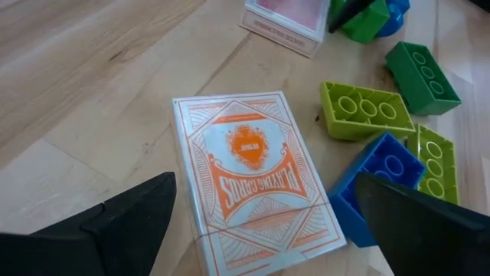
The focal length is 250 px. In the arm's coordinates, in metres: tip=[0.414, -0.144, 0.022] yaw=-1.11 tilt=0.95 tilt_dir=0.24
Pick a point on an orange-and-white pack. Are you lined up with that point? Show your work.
Orange-and-white pack: at (253, 176)
Spot straight below the gripper: (262, 191)
Offset right in the image ≈ -0.004 m
Offset up in the image ≈ 0.007 m
Image right, in the arm's axes = (cos(yaw), sin(yaw)) = (cos(-1.11), sin(-1.11)) = (0.445, -0.896)
Image up, in the arm's axes = (-sin(yaw), cos(yaw)) = (0.896, 0.445)
Move = offset right × image right + offset up × image up = -0.004 × (0.445, -0.896) + 0.007 × (0.896, 0.445) = (0.004, 0.007) m
Goal = tip + move = (0.414, -0.144) + (0.004, 0.007) = (0.418, -0.137) m
Length of the move = √(0.004² + 0.007²) = 0.008 m
Lined up (within 0.02 m)? 0.008 < 0.02, so yes
